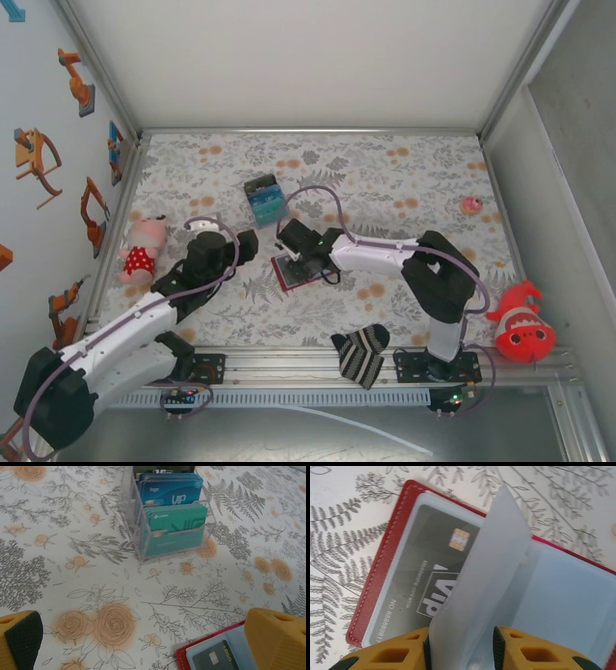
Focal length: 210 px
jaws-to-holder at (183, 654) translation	4.4 cm right, 12.7 cm down, 7.7 cm forward.
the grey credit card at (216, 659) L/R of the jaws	Right.
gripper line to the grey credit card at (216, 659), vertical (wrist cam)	13.9 cm down.
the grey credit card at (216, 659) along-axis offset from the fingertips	8.0 cm.
